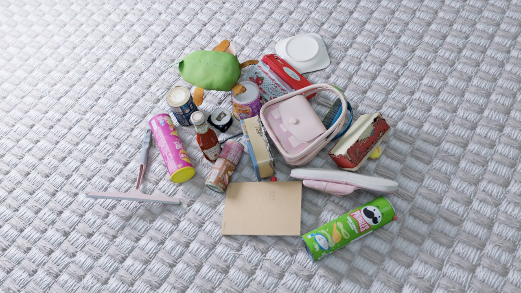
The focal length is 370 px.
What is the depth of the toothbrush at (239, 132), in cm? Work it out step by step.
Opposite edges: (220, 143), (261, 123)
Real size across the line of sight ≈ 14.0 cm
Size in the image = sqrt((261 - 220)^2 + (143 - 123)^2) = 46 px
Distance from the camera = focal length * real size / size in the image = 370 * 14.0 / 46 = 112.6 cm
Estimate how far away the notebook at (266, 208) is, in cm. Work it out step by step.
Opposite edges: (223, 209), (301, 209)
Real size across the line of sight ≈ 20.5 cm
Size in the image = 301 - 223 = 78 px
Distance from the camera = focal length * real size / size in the image = 370 * 20.5 / 78 = 97.2 cm
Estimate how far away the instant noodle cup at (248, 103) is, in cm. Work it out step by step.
Opposite edges: (246, 80), (246, 118)
Real size across the line of sight ≈ 11.4 cm
Size in the image = 118 - 80 = 38 px
Distance from the camera = focal length * real size / size in the image = 370 * 11.4 / 38 = 111.0 cm
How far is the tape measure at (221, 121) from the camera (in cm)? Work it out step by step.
Opposite edges: (212, 112), (230, 126)
Real size across the line of sight ≈ 6.9 cm
Size in the image = sqrt((230 - 212)^2 + (126 - 112)^2) = 23 px
Distance from the camera = focal length * real size / size in the image = 370 * 6.9 / 23 = 111.0 cm
